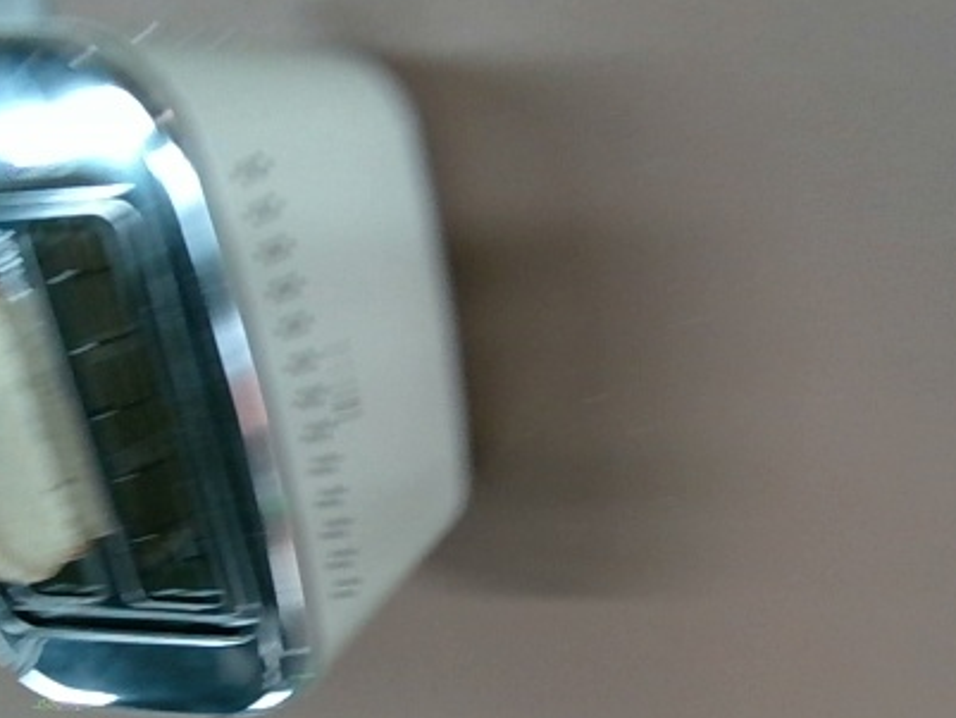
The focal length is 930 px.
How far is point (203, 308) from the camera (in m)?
0.293
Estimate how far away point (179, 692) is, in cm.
36.2
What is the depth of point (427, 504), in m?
0.438
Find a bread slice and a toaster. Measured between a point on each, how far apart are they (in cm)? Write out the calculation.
Bread slice: pixel (3, 494), depth ≈ 30.8 cm
Toaster: pixel (206, 227), depth ≈ 28.5 cm
Difference across the image ≈ 11.4 cm
Depth difference = 30.8 − 28.5 = 2.3 cm
Total distance = √(difference across the image² + depth difference²) = √(11.4² + 2.3²) = 11.6 cm
